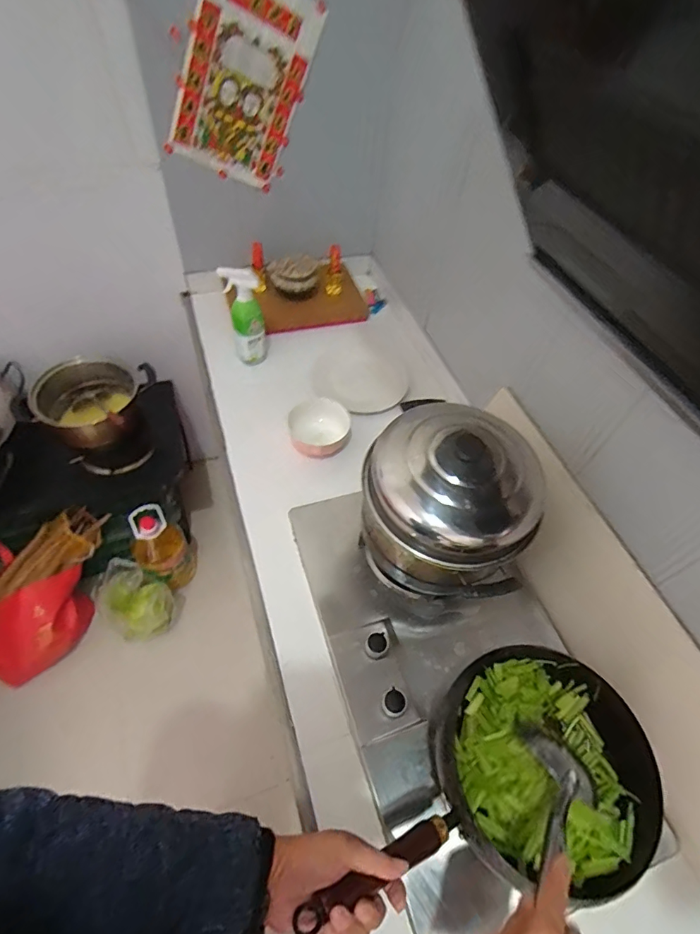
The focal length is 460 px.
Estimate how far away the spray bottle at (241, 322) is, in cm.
113.7
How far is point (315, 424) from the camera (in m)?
0.99
